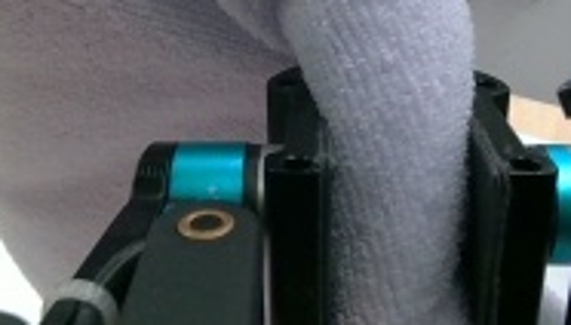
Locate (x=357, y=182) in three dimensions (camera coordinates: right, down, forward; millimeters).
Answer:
(9, 2, 85)

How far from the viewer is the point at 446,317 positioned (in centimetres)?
8.6

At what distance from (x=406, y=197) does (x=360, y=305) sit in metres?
0.015

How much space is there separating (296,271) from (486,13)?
8.480ft

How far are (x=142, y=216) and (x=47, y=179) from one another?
56 millimetres

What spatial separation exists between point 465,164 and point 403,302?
19 mm

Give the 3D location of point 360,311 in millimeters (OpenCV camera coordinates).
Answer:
(10, 18, 85)

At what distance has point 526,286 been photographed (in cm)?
8.0

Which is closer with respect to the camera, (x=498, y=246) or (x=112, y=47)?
(x=498, y=246)

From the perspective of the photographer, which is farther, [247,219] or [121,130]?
[121,130]

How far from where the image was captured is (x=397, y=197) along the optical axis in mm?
84

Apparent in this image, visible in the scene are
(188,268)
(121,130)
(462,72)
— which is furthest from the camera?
(121,130)

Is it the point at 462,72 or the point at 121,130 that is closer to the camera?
the point at 462,72

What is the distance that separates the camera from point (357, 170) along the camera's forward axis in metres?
0.085

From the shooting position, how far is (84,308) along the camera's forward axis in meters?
0.068

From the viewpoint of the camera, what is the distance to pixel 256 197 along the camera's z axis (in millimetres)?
81

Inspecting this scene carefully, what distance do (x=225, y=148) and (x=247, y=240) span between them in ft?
0.061

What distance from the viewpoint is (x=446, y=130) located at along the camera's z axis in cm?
8.5

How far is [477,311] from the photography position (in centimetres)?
8.5

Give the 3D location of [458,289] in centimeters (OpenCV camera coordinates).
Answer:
(2.3, 1.6, 8.7)

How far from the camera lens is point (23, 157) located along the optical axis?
0.412 ft

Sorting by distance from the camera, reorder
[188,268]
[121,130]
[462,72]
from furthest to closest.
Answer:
1. [121,130]
2. [462,72]
3. [188,268]
